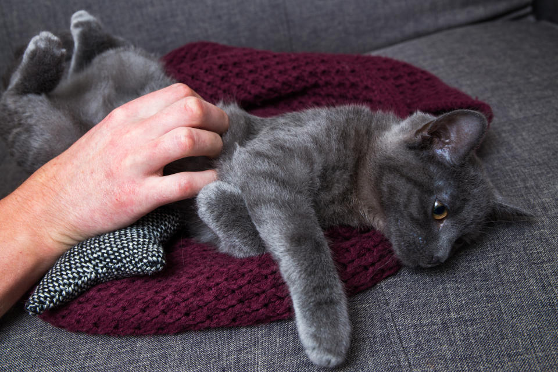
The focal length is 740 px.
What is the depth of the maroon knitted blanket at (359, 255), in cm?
55.1
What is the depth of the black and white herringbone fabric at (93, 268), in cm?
52.1
